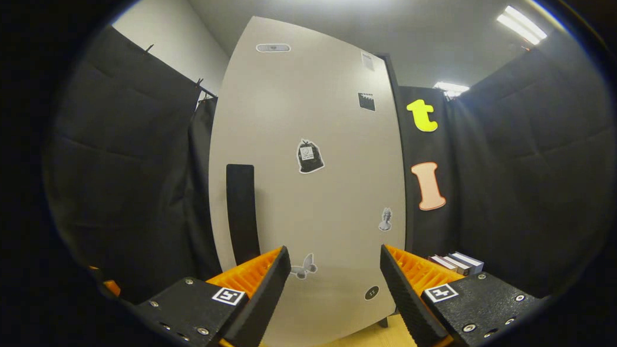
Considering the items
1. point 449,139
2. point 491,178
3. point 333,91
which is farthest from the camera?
point 449,139

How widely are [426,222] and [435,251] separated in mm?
201

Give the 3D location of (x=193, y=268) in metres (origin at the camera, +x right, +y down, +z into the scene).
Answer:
(-0.644, 0.584, 0.760)

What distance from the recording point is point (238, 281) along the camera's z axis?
0.094m

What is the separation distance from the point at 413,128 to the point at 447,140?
0.230 metres

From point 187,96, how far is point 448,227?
1.784 m

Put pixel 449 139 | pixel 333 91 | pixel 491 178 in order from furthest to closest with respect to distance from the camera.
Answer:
1. pixel 449 139
2. pixel 491 178
3. pixel 333 91

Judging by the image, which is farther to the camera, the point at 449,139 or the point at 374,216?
the point at 449,139

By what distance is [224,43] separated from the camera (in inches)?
60.99

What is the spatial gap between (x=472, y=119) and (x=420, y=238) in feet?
2.627

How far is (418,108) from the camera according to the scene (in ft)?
3.029

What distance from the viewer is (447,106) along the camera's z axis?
89.6cm

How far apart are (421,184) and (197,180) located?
3.869 feet

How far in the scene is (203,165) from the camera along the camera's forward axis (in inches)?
36.80

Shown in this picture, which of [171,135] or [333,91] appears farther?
[171,135]

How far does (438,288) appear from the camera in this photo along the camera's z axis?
62mm

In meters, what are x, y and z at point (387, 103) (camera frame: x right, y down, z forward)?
(0.157, -0.161, 0.332)

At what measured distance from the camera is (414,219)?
79.5 centimetres

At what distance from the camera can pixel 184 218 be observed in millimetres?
835

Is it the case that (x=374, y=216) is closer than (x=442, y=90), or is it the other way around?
(x=374, y=216)

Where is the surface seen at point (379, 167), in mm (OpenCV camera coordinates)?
(119, -12, 303)

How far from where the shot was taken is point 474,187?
0.685m

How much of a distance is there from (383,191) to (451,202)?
78.8cm
